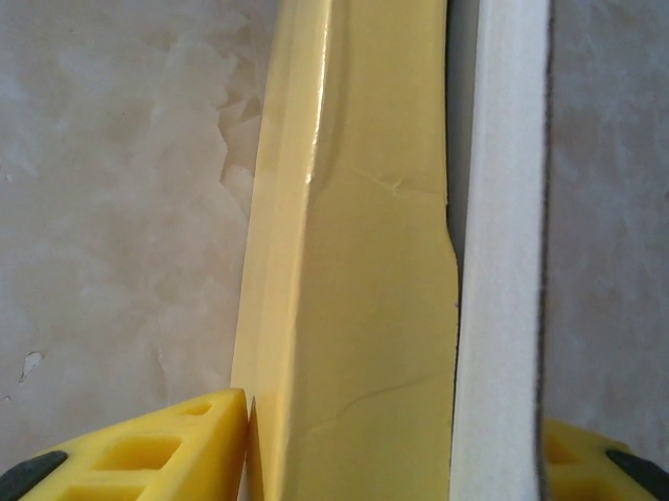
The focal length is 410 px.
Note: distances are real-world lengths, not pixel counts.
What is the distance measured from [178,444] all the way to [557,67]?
312mm

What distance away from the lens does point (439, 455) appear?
63 mm

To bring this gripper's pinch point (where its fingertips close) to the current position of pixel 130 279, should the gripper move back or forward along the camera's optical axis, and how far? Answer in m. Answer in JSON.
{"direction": "forward", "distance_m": 0.080}

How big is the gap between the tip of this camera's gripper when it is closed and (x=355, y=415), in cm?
3.6

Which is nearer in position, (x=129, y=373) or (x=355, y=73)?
(x=355, y=73)

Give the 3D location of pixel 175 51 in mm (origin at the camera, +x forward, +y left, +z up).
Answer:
(188, 74, 94)

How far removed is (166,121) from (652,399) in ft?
1.126

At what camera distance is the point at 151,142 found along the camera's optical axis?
0.181 metres

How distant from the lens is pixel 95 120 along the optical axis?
174 mm

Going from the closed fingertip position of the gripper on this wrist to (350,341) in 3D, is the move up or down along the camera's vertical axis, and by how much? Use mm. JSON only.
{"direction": "up", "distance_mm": 23}

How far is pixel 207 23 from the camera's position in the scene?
19.4cm

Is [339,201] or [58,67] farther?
[58,67]

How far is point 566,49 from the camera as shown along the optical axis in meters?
0.277

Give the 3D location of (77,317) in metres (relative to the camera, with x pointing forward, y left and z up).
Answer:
(0.165, 0.104, -0.026)

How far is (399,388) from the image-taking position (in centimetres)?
6.2

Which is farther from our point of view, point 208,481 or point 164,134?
point 164,134

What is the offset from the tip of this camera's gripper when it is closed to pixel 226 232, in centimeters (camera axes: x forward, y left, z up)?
(9.5, 5.0, 4.6)

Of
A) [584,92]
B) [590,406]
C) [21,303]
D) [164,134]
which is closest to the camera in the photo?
[21,303]

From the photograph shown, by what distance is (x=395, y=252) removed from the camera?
6.3 cm

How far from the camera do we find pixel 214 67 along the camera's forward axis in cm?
19.4

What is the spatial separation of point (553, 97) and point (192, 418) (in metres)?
0.291

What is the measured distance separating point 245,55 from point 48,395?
0.563ft

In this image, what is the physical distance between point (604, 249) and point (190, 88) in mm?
271

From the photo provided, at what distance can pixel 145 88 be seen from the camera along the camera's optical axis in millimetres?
182

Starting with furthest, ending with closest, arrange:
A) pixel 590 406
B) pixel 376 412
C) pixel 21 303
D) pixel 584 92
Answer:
pixel 584 92 → pixel 590 406 → pixel 21 303 → pixel 376 412

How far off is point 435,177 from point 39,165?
171mm

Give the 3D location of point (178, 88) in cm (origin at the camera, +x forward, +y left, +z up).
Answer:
(18.7, 7.2, 7.6)
